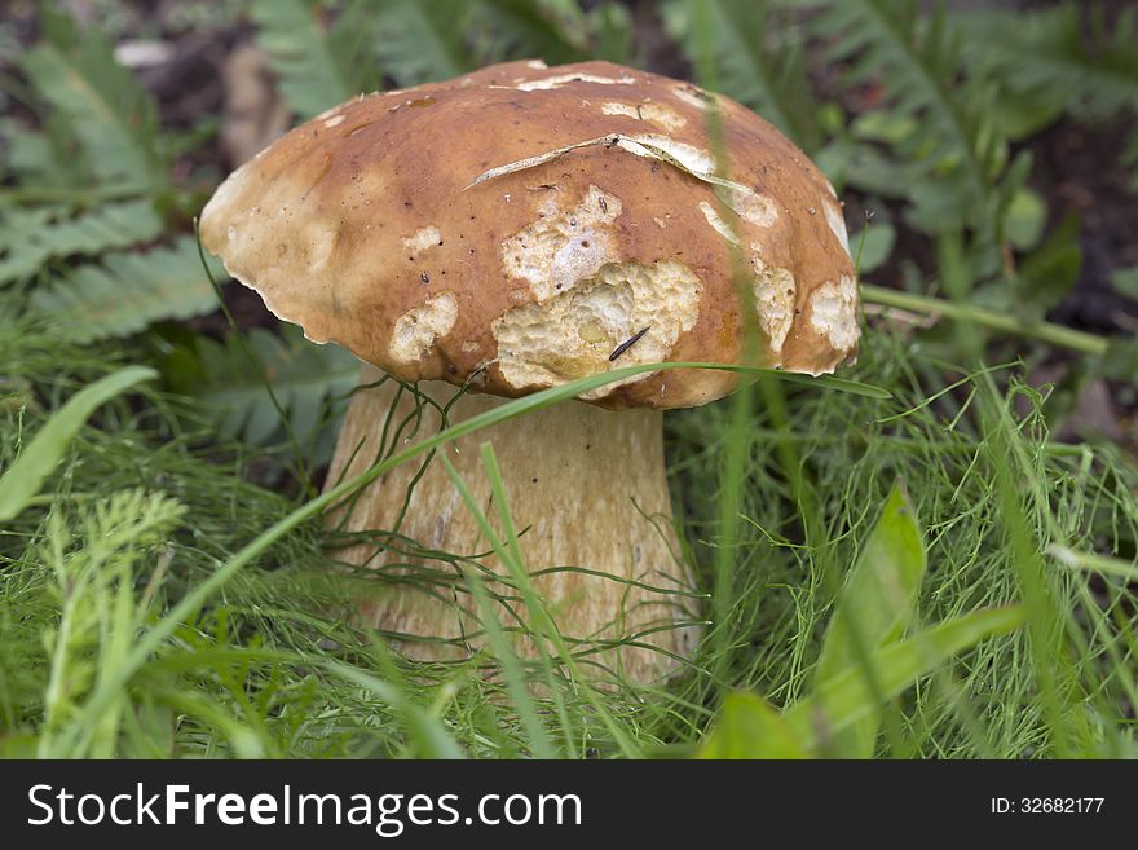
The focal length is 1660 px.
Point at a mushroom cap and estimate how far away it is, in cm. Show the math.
Location: (542, 232)
Edges: (206, 211), (852, 263)
Apparent size = √((852 - 206)² + (263 - 211)²) = 648 px
True size ≈ 13.2 cm
Distance from the camera = focal length · true size / apparent size = 1660 · 13.2 / 648 = 33.8 cm
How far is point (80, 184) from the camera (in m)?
0.537
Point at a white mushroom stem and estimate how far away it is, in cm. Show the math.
Location: (554, 518)
Edges: (331, 466), (691, 585)
Apparent size = √((691 - 331)² + (585 - 466)²) = 379 px
True size ≈ 8.7 cm
Distance from the camera = focal length · true size / apparent size = 1660 · 8.7 / 379 = 38.1 cm
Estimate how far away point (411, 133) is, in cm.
34.3
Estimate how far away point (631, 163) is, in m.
0.338
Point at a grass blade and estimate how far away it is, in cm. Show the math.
Location: (874, 610)
Edges: (836, 754), (903, 488)
Apparent size = √((903 - 836)² + (754 - 488)²) = 274 px
True size ≈ 5.0 cm
Distance from the camera = focal length · true size / apparent size = 1660 · 5.0 / 274 = 30.3 cm
